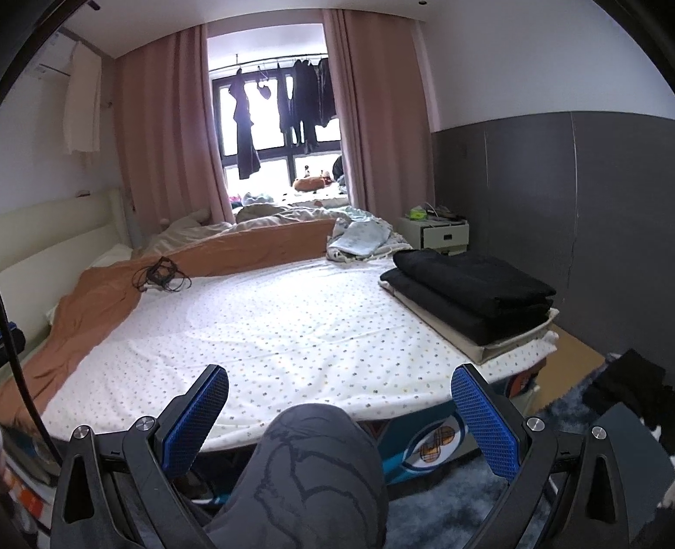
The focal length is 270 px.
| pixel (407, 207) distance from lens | 208.8 cm |
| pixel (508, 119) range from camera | 116.4 cm |
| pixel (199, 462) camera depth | 34.6 cm |
